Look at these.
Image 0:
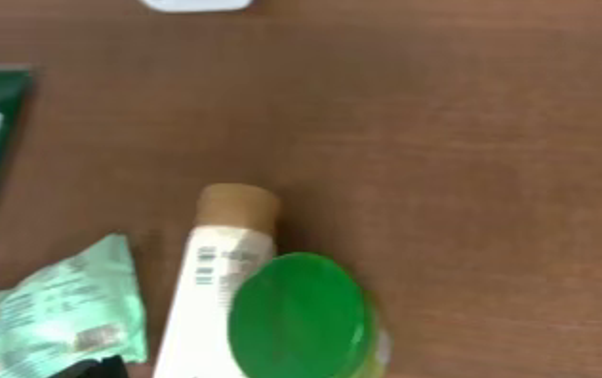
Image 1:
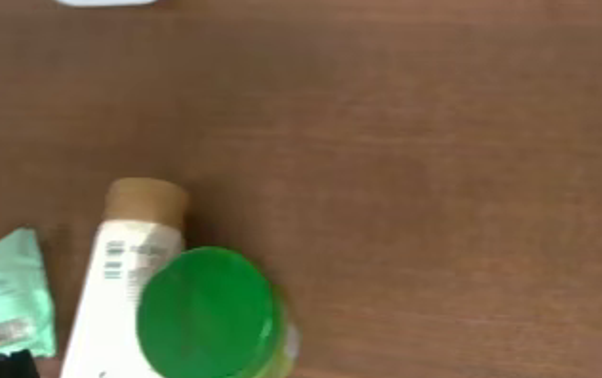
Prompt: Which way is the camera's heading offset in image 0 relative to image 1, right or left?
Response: left

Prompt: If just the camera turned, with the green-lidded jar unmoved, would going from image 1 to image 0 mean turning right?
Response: no

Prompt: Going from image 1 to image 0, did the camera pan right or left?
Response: left

